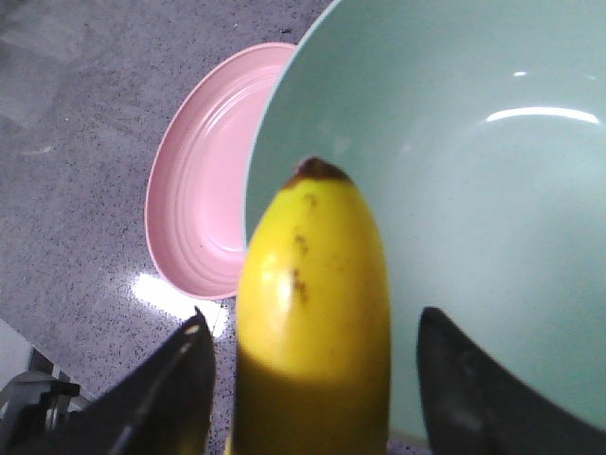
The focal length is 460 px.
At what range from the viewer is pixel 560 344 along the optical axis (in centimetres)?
20.1

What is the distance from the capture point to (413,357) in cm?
8.9

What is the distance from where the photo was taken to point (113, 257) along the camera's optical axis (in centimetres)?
46.1

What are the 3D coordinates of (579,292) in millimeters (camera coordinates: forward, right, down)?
(202, 118, 32)

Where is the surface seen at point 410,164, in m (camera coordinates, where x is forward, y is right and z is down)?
(0.252, 0.056, -0.029)

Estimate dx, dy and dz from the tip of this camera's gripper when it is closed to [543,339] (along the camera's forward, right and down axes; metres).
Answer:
(0.088, 0.103, 0.022)

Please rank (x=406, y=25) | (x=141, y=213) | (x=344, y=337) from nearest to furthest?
1. (x=344, y=337)
2. (x=406, y=25)
3. (x=141, y=213)

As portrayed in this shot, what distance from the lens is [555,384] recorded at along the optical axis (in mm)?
198

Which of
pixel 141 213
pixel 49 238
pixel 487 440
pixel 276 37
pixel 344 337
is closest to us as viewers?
pixel 487 440

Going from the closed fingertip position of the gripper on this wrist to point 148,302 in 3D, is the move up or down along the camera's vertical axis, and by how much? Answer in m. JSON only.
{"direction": "down", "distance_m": 0.042}

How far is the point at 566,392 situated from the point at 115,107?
1.742ft

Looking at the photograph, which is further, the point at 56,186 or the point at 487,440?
the point at 56,186

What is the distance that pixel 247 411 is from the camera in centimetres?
9.7

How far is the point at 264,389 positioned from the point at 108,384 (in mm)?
367

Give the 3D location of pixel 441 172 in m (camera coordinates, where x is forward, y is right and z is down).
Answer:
(0.251, 0.073, -0.024)

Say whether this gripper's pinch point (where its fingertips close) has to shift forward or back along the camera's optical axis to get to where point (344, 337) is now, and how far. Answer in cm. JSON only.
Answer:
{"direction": "back", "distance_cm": 2.3}

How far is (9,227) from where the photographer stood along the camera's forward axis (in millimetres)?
651

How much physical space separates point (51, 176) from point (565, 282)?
2.004 ft

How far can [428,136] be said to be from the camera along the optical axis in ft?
0.821

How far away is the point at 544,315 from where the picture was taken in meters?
0.208

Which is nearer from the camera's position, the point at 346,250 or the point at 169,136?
the point at 346,250

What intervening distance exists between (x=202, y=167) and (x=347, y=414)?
0.340m

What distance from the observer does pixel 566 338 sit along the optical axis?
20.0 centimetres

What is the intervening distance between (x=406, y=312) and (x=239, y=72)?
0.814 feet

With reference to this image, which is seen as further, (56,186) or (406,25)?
(56,186)

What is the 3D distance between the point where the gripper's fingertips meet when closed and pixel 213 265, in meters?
0.249

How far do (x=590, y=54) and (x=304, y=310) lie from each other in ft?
0.613
